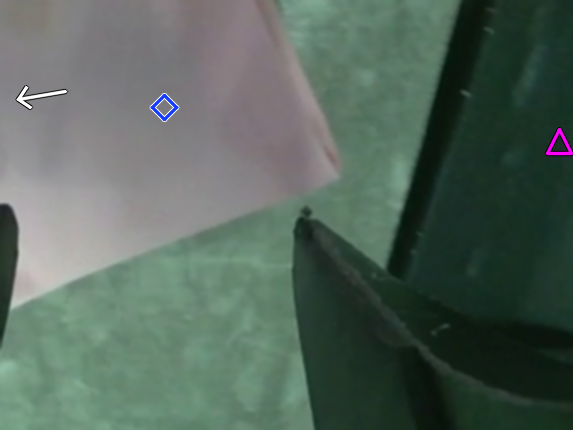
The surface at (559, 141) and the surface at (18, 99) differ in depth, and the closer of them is the surface at (18, 99).
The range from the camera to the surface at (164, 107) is 0.154 m.
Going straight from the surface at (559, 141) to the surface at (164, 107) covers 0.094 m.
